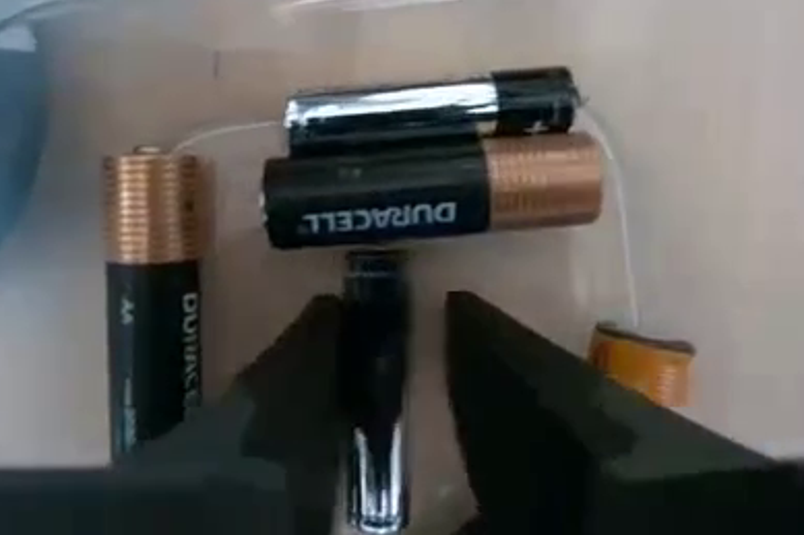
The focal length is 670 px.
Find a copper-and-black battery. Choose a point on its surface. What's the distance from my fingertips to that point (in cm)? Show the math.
Where the fingertips would meet: at (401, 333), depth ≈ 10.9 cm
Copper-and-black battery: at (153, 178), depth ≈ 9.7 cm
Ahead = object depth - fingertip depth = 9.7 - 10.9 = -1.2 cm
Right of the fingertips ≈ -3.7 cm
Down from the fingertips ≈ -2.4 cm
Distance = sqrt(ahead^2 + right^2 + down^2) = sqrt((-1.2)^2 + (-3.7)^2 + (-2.4)^2) = 4.6 cm
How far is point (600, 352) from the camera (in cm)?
10.2
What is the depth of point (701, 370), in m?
0.104
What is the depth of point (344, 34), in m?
0.102
